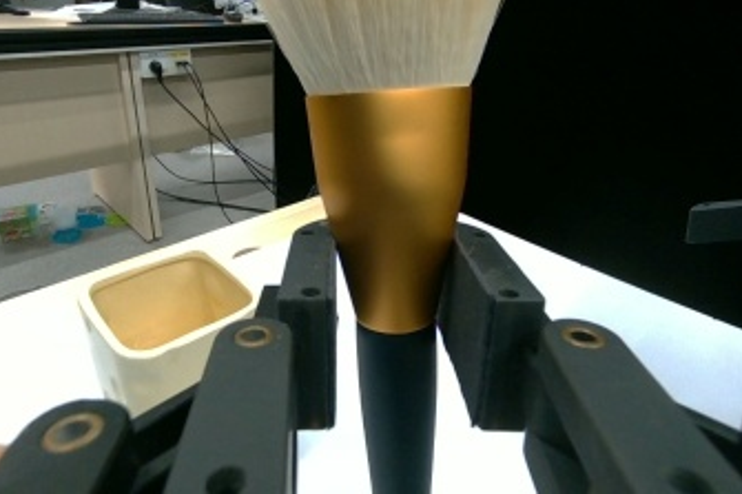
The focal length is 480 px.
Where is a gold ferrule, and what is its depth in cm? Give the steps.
Pixel: (390, 134)
Endpoints: (388, 92), (407, 331)
Size in the image = √((407 - 388)² + (331 - 92)²) = 240 px
Actual size ≈ 4.4 cm
Distance = focal length × actual size / size in the image = 480 × 4.4 / 240 = 8.8 cm
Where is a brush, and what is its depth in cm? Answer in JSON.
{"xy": [379, 25], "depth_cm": 7.6}
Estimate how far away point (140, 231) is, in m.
1.821
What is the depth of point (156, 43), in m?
1.080
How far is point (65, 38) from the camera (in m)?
0.950
